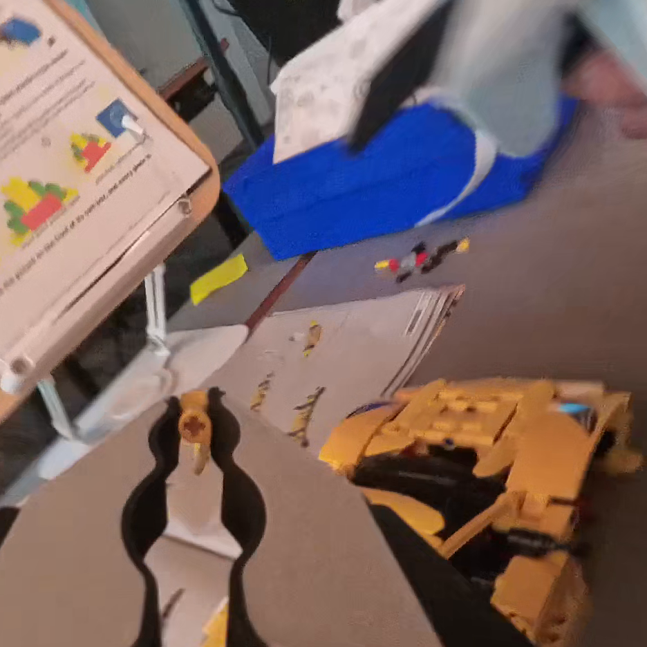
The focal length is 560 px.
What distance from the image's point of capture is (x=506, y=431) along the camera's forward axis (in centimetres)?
25.8

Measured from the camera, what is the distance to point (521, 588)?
19.3cm

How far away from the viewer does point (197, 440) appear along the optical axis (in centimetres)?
12.7

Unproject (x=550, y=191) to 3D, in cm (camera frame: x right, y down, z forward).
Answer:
(16.3, -8.8, 51.1)

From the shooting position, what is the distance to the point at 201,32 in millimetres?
760

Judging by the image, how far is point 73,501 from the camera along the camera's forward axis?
85 mm

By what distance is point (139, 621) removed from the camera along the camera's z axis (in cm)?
6.4

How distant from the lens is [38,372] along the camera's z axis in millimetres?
368

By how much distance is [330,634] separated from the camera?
0.221 ft

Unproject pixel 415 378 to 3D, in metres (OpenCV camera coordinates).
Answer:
(0.056, 0.042, 0.386)

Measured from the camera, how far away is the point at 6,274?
38.6cm
